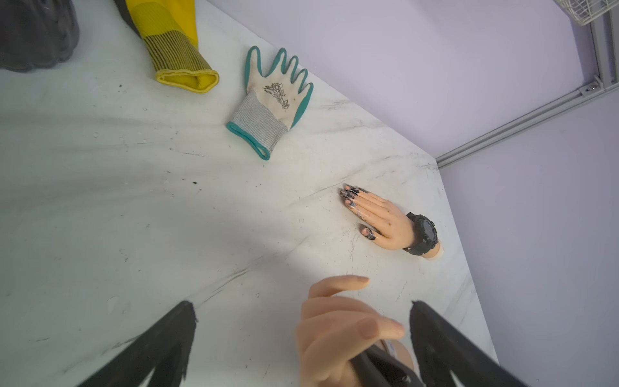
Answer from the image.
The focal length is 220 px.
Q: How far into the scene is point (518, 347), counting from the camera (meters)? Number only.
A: 0.532
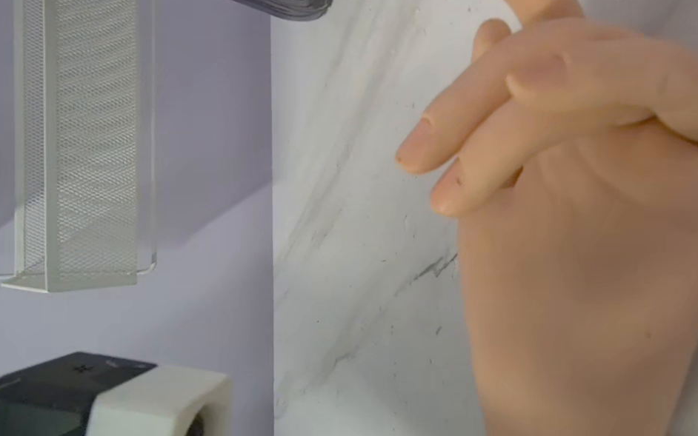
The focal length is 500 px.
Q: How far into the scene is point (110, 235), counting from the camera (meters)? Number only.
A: 0.474
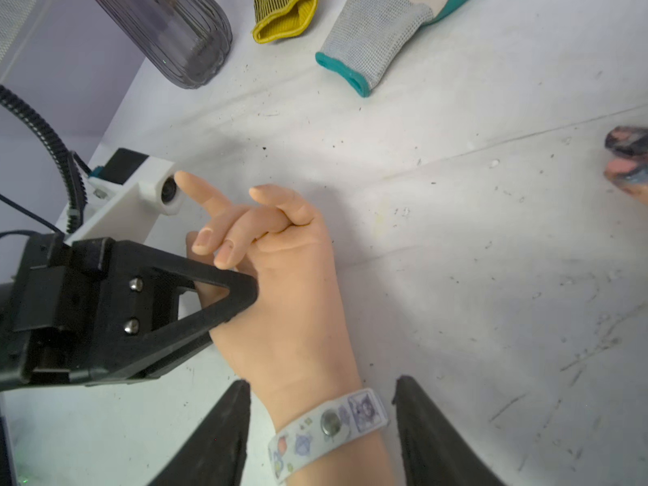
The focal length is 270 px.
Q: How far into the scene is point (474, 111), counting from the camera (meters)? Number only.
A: 0.170
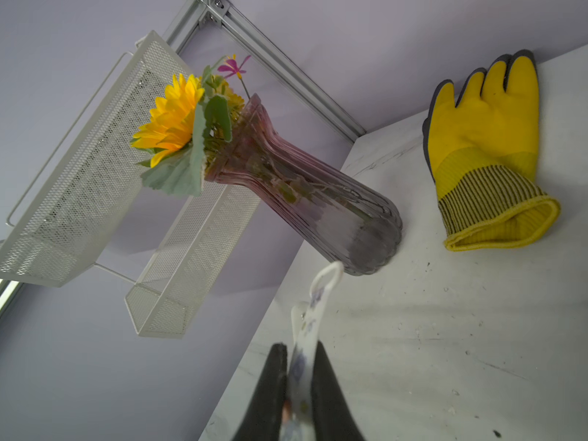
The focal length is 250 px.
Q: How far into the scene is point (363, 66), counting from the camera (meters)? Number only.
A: 0.414
